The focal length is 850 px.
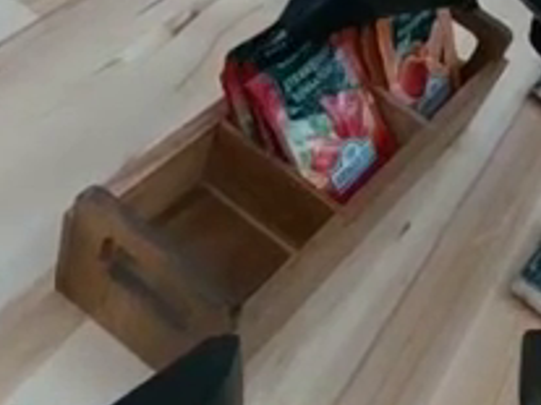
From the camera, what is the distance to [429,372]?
1.185ft

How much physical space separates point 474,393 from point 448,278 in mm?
60

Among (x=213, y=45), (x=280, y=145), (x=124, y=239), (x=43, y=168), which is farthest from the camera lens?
(x=213, y=45)

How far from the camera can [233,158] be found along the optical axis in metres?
0.362

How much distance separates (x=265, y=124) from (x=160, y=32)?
5.21 inches

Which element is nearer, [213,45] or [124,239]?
[124,239]

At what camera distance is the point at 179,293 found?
29.5cm

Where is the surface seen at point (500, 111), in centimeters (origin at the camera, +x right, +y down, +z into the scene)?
(13.6, -5.4, 49.4)

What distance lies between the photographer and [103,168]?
38.7cm

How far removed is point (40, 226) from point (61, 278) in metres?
0.034

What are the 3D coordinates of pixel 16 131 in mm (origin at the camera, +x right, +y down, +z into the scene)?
(-113, -31, 387)

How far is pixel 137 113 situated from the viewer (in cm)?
41.4

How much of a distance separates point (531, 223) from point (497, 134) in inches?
2.52

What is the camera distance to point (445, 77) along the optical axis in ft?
1.421

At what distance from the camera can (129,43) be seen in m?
0.445

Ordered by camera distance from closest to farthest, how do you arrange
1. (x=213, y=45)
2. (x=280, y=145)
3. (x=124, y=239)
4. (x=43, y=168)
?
(x=124, y=239) → (x=280, y=145) → (x=43, y=168) → (x=213, y=45)

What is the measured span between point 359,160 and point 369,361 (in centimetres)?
9.0

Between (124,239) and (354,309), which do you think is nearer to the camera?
(124,239)

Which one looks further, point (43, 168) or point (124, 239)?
point (43, 168)

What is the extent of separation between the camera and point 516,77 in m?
0.519

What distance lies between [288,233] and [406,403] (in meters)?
0.088

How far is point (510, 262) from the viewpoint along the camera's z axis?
0.416m

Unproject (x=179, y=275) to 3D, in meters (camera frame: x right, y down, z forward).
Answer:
(-0.031, 0.025, 0.289)
